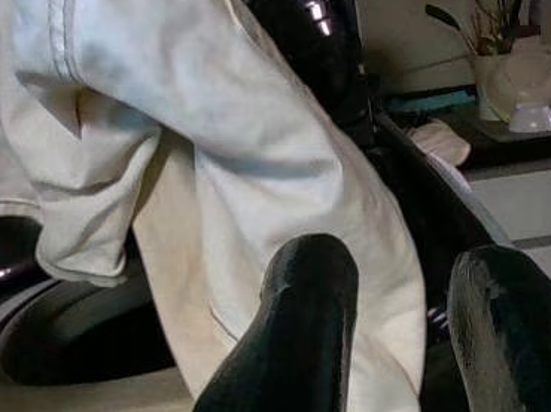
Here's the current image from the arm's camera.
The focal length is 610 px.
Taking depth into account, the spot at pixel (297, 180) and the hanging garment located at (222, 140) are 39 mm apart.
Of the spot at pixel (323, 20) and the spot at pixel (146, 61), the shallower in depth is the spot at pixel (146, 61).
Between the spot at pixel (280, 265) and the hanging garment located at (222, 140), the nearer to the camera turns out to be the spot at pixel (280, 265).
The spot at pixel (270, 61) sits 288 mm from the camera.
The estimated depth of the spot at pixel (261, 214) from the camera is 300 mm.
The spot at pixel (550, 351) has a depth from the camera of 64 mm.
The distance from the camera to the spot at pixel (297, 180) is 290 mm.
